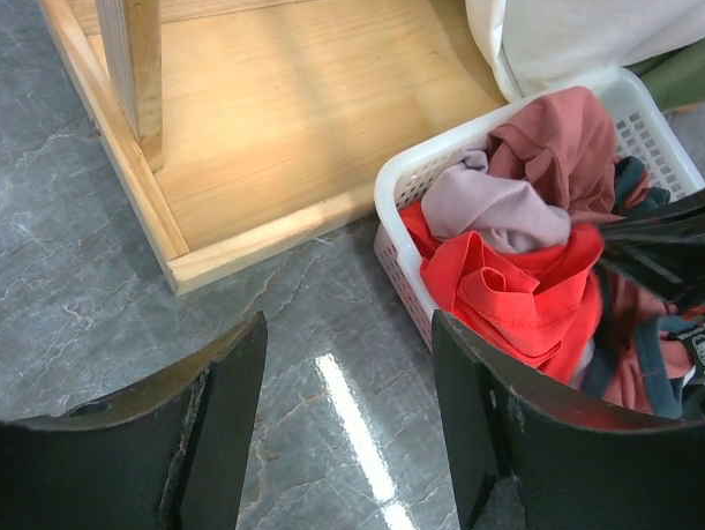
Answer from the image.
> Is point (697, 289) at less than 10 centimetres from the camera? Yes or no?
No
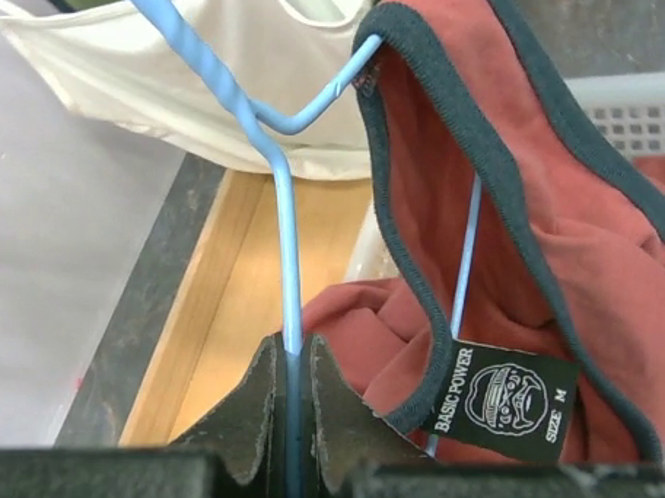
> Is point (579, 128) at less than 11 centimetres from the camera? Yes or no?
No
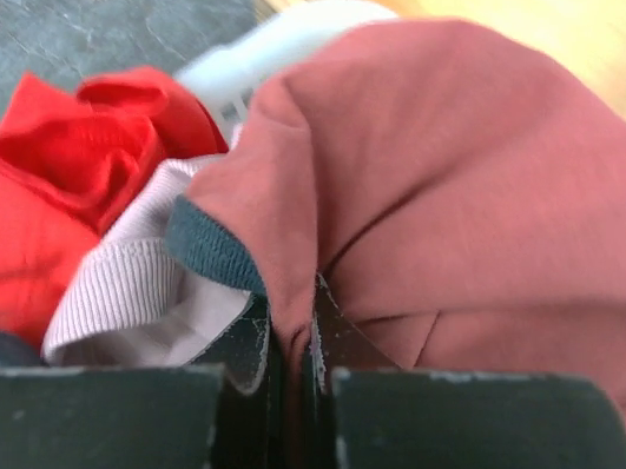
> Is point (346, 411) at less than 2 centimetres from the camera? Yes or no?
No
